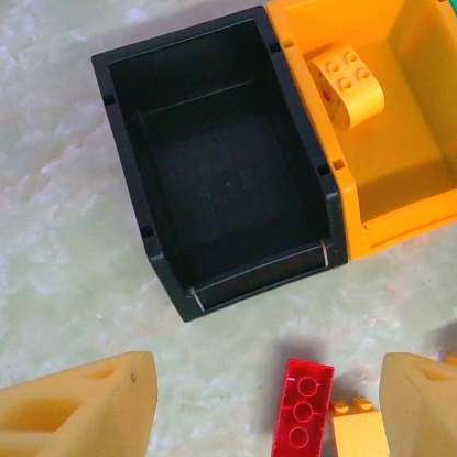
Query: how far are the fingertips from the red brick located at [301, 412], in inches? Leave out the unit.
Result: 8.8
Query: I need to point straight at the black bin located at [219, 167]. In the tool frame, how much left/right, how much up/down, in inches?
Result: left by 1.6 / down by 2.6
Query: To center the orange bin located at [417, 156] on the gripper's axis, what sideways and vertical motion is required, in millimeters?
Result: right by 118 / down by 59
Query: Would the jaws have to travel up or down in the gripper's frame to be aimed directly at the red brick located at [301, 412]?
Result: down
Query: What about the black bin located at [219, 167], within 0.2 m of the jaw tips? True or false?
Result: false
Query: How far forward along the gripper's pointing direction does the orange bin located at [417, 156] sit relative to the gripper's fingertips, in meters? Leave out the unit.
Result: 0.258
